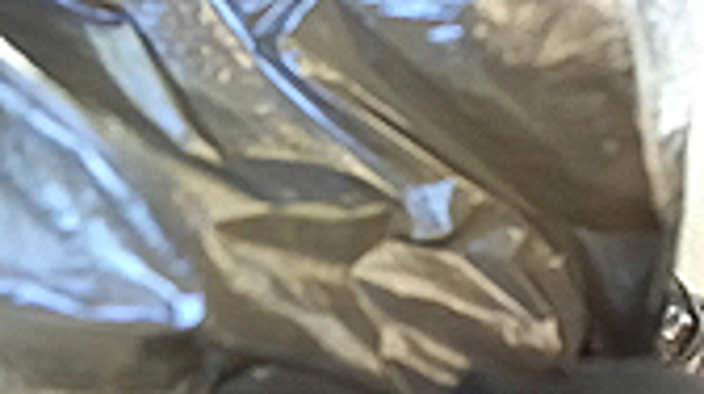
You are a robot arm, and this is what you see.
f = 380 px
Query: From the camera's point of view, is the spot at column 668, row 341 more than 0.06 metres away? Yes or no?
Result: Yes
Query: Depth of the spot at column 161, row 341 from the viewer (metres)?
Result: 0.116
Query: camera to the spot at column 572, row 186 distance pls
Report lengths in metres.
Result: 0.128
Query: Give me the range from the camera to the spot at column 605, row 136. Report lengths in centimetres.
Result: 11.7
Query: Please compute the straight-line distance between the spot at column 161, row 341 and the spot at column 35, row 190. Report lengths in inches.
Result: 3.4
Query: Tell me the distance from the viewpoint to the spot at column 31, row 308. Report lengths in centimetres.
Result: 11.8
